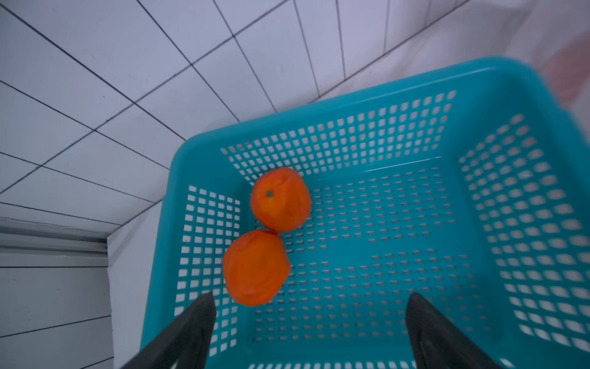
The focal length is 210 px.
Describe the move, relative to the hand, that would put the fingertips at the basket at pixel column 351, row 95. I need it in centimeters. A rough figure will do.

4 cm to the right, 7 cm up and 15 cm forward to get there.

